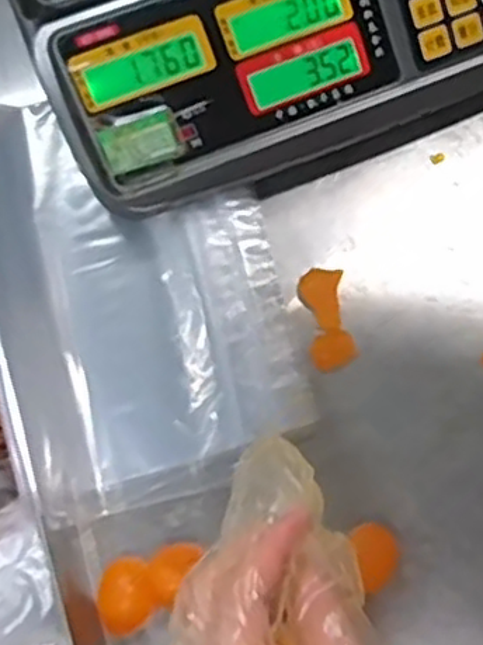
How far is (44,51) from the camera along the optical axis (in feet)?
1.440

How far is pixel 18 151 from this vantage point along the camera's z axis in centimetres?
52.2

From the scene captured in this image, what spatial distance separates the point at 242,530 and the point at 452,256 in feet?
0.752

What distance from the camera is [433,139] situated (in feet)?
1.657

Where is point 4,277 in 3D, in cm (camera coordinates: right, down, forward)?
(-12.9, -2.6, 47.9)

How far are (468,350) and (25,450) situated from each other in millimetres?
240

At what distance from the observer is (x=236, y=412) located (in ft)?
1.518

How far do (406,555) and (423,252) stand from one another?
0.168m

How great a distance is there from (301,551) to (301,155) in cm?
25.2

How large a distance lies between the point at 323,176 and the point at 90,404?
0.189m

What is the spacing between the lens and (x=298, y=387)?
1.549 feet

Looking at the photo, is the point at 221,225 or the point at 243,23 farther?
the point at 221,225

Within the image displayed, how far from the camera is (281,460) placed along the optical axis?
33.7 cm

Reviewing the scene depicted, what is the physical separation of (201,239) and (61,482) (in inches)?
5.94

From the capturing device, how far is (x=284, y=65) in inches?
18.22

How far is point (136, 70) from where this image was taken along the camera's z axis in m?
0.454

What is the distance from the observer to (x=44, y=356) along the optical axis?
1.568 feet

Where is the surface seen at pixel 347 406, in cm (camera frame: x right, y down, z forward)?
(6.0, 4.6, 47.1)

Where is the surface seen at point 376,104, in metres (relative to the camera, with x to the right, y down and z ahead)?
(0.080, -0.129, 0.479)
